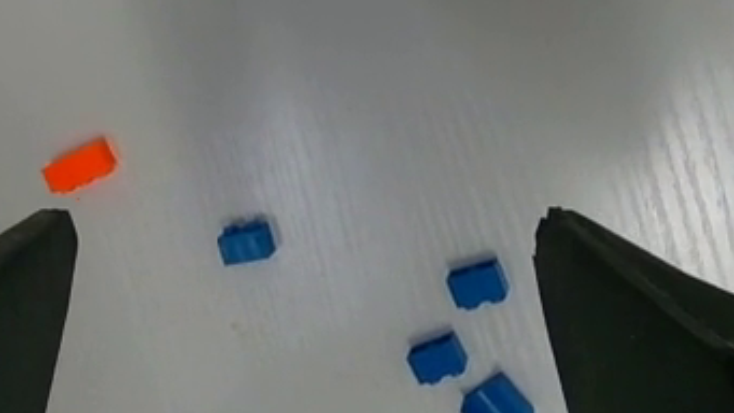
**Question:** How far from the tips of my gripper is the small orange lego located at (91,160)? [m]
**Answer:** 0.151

